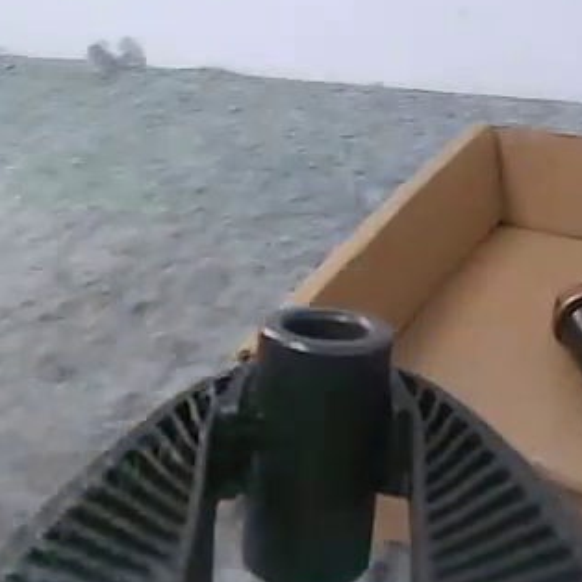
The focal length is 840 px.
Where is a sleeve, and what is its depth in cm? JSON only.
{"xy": [316, 471], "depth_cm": 11.2}
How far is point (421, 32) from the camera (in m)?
0.45
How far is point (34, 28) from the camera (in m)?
0.56
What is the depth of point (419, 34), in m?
0.45
